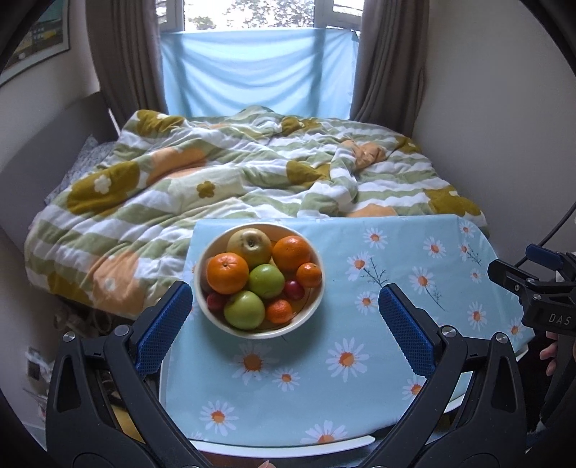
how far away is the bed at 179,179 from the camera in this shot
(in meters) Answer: About 0.728 m
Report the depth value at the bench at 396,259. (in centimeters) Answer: About 38.1 cm
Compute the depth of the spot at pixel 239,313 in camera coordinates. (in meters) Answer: About 0.259 m
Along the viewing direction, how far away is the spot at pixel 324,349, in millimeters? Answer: About 275 mm
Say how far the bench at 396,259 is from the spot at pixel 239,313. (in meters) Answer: About 0.297 m
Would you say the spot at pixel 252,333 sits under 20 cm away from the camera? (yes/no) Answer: No
